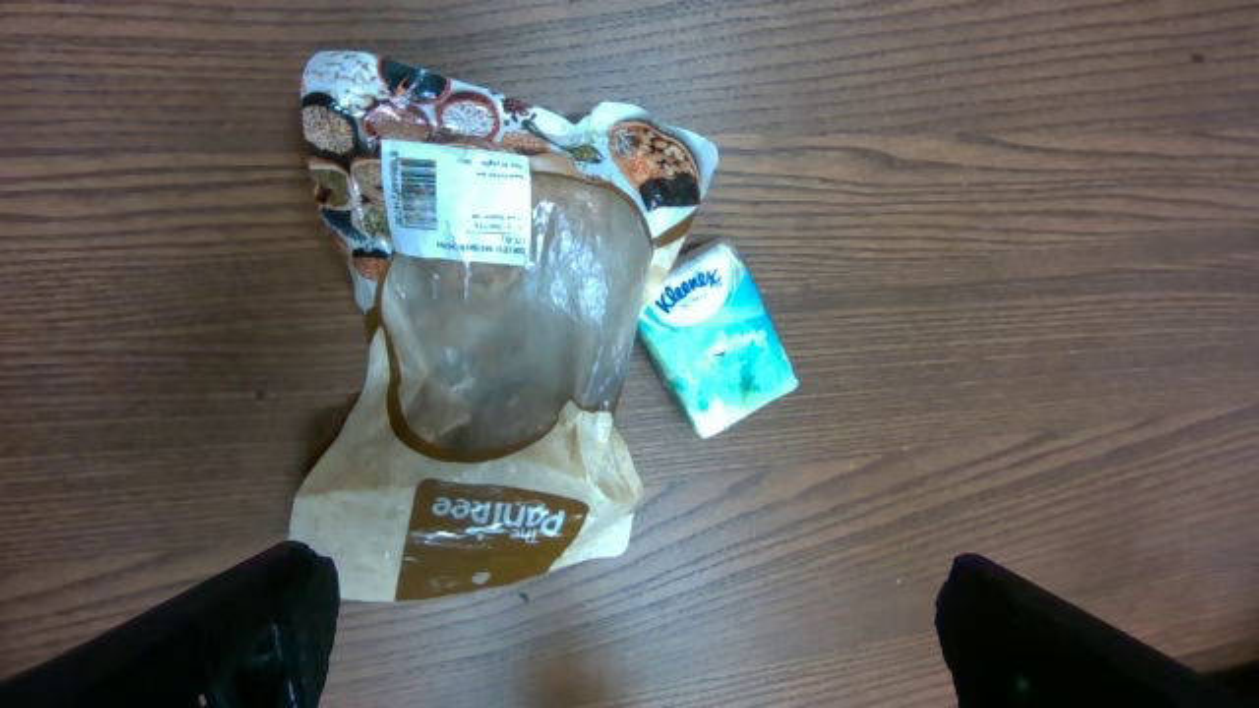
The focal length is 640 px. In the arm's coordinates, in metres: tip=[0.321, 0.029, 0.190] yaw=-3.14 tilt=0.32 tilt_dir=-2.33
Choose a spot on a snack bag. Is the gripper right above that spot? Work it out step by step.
Snack bag: pixel (508, 213)
Spot straight below the gripper: (539, 353)
Error right in the picture ≈ -0.010 m
Error up in the picture ≈ 0.053 m
Picture right, in the arm's axes = (cos(yaw), sin(yaw)) = (cos(-3.14), sin(-3.14)) = (-1.000, -0.002)
Picture up, in the arm's axes = (-sin(yaw), cos(yaw)) = (0.002, -1.000)
Move = error right * picture right + error up * picture up = -0.010 * (-1.000, -0.002) + 0.053 * (0.002, -1.000) = (0.010, -0.053) m
Goal = tip + move = (0.321, 0.029) + (0.010, -0.053) = (0.331, -0.024) m
Distance to move = sqrt(0.010^2 + (-0.053)^2) = 0.054 m
Lined up (within 0.02 m)? 0.054 >= 0.02, so no
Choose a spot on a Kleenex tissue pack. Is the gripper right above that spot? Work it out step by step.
Kleenex tissue pack: pixel (705, 327)
Spot straight below the gripper: (539, 353)
Error right in the picture ≈ 0.072 m
Error up in the picture ≈ 0.006 m
Picture right, in the arm's axes = (cos(yaw), sin(yaw)) = (cos(-3.14), sin(-3.14)) = (-1.000, -0.002)
Picture up, in the arm's axes = (-sin(yaw), cos(yaw)) = (0.002, -1.000)
Move = error right * picture right + error up * picture up = 0.072 * (-1.000, -0.002) + 0.006 * (0.002, -1.000) = (-0.072, -0.006) m
Goal = tip + move = (0.321, 0.029) + (-0.072, -0.006) = (0.249, 0.023) m
Distance to move = sqrt((-0.072)^2 + (-0.006)^2) = 0.072 m
Lined up (within 0.02 m)? 0.072 >= 0.02, so no
